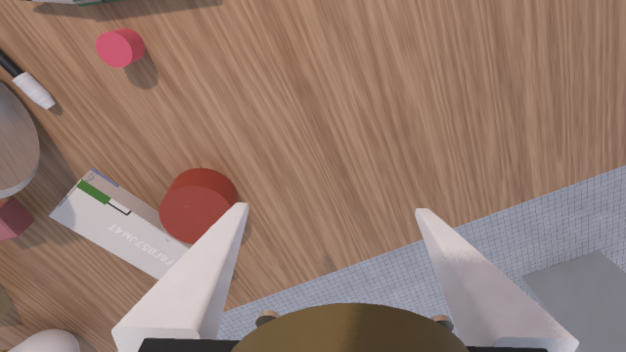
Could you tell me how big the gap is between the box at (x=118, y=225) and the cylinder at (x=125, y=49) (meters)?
0.08
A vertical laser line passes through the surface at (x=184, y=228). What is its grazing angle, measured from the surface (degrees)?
90
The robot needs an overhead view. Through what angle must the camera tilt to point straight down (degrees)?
30
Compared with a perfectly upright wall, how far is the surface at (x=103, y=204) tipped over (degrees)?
90
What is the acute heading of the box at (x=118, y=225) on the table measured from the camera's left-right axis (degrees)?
48
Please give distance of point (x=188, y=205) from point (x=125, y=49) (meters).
0.10
